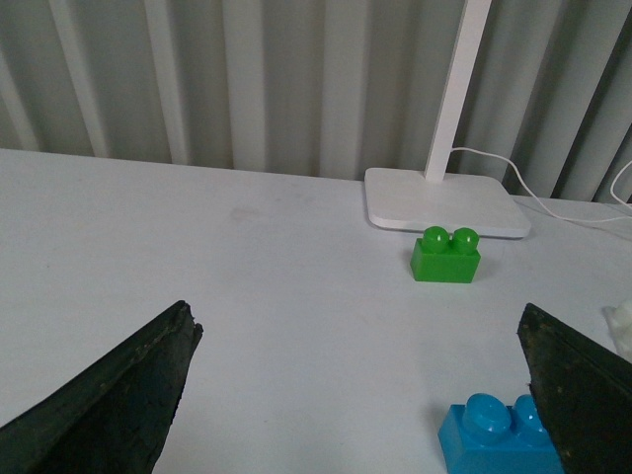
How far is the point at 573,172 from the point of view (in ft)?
2.17

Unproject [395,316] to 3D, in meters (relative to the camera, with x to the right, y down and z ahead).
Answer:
(0.080, 0.074, 0.396)

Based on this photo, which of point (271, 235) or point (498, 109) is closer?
point (271, 235)

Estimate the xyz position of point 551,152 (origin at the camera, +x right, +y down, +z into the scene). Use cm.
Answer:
(38.9, -14.9, 64.4)

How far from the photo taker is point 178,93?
639 mm

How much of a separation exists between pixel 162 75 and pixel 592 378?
27.38 inches

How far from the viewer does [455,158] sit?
0.68m

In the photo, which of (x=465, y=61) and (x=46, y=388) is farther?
(x=465, y=61)

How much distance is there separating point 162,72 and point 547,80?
0.60 meters

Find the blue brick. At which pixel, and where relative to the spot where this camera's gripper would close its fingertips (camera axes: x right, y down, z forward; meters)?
(500, 438), offset (0.103, 0.103, 0.139)

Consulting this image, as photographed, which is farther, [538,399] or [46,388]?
[46,388]

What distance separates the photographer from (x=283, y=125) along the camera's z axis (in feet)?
2.24

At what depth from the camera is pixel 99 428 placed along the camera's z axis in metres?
0.06

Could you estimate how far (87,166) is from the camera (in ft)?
2.19

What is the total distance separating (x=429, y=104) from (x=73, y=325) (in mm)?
573

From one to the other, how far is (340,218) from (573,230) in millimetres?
334

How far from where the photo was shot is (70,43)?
0.61 m

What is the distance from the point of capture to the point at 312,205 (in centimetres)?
58.7
